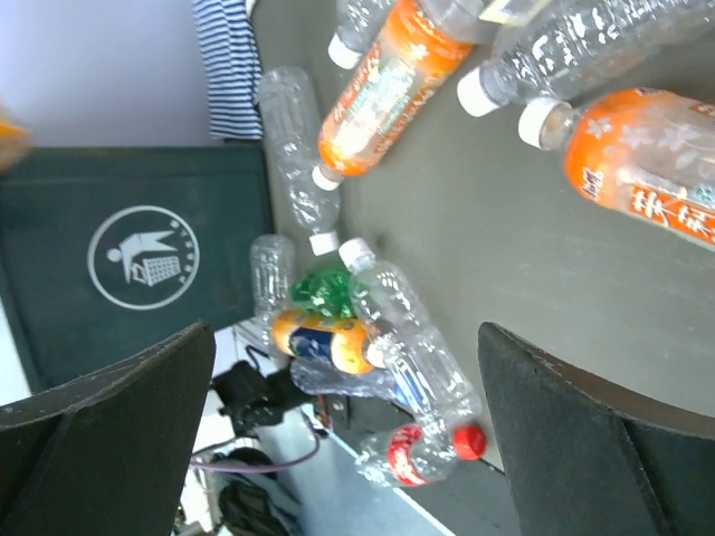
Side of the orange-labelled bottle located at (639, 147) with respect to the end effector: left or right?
right

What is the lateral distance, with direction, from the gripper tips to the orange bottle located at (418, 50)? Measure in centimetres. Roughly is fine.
right 5

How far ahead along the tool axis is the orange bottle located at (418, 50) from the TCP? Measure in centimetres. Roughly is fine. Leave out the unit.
24

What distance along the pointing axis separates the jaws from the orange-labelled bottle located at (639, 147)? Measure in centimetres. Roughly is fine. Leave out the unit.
10

